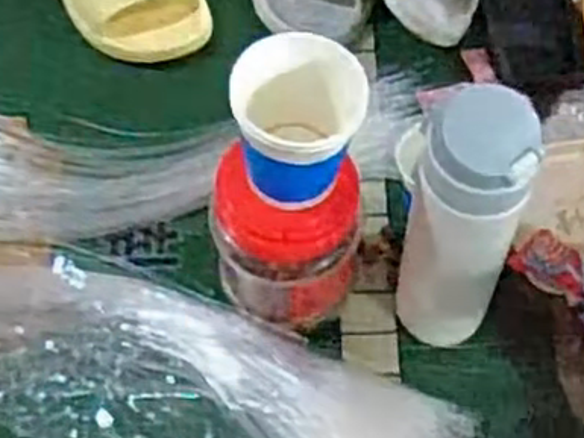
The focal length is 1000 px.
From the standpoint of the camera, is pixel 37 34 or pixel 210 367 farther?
pixel 37 34

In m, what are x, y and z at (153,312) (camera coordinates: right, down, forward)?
(-0.093, 0.063, 0.703)

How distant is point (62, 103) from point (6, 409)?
26.7 cm

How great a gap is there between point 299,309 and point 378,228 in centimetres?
10.7

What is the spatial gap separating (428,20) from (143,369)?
343 mm

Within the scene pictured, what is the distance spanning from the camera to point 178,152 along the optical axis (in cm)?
81.7

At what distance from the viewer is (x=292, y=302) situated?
0.675 meters

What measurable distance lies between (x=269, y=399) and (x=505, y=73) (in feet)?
1.121

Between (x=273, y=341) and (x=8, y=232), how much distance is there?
0.202m

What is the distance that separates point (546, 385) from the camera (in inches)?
27.26

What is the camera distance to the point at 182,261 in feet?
2.448

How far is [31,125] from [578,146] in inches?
16.84

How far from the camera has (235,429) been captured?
26.09 inches

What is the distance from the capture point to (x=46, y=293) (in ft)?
2.318

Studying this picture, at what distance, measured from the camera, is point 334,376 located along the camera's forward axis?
0.671 m

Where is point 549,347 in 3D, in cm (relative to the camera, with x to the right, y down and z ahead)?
(18.2, 9.1, 70.5)

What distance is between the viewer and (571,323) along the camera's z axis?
0.709 meters

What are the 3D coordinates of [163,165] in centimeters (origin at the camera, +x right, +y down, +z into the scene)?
(-10.1, -4.3, 80.5)

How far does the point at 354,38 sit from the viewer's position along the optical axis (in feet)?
2.715
